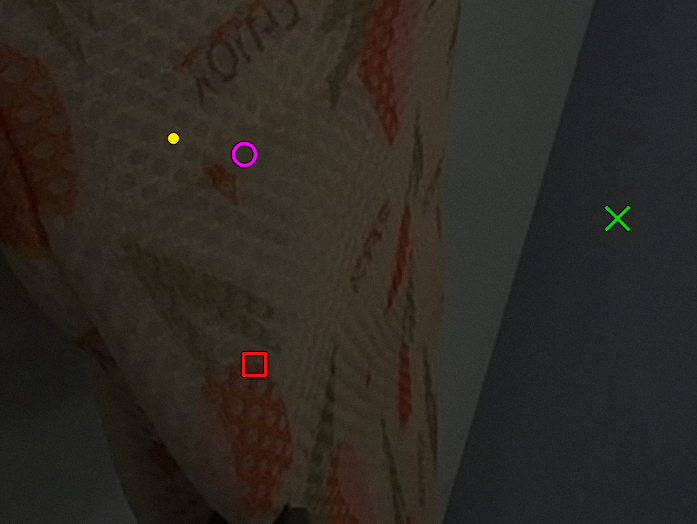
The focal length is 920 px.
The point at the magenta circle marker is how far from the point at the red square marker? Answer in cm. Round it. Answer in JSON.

{"answer_cm": 3}

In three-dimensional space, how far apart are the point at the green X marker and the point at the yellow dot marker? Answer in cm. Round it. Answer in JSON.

{"answer_cm": 51}

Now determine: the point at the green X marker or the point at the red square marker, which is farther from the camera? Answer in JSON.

{"answer": "point at the green X marker"}

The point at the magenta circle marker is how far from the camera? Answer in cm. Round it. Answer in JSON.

{"answer_cm": 12}

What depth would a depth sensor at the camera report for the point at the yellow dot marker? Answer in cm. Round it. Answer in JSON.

{"answer_cm": 11}

